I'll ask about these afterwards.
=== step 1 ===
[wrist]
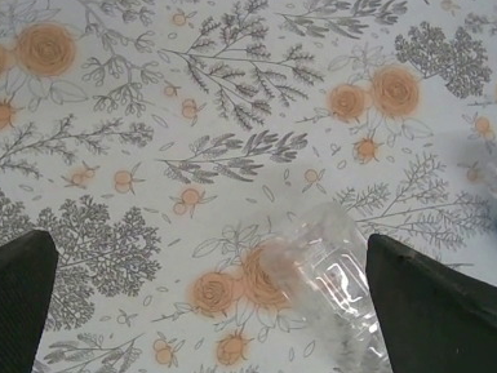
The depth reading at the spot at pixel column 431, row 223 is 39.4 centimetres.
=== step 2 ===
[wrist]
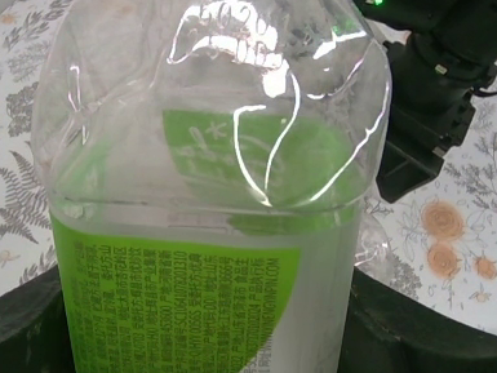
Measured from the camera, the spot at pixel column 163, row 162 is 6.7 centimetres away.
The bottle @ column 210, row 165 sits 6.6 centimetres from the camera.
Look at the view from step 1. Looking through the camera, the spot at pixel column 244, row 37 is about 37.6 centimetres away.
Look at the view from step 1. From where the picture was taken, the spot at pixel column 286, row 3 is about 38.8 centimetres away.
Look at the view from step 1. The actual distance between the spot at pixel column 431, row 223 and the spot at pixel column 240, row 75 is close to 18.2 centimetres.
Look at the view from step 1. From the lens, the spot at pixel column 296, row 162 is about 37.3 centimetres away.
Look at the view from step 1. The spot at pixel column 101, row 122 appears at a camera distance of 34.0 centimetres.
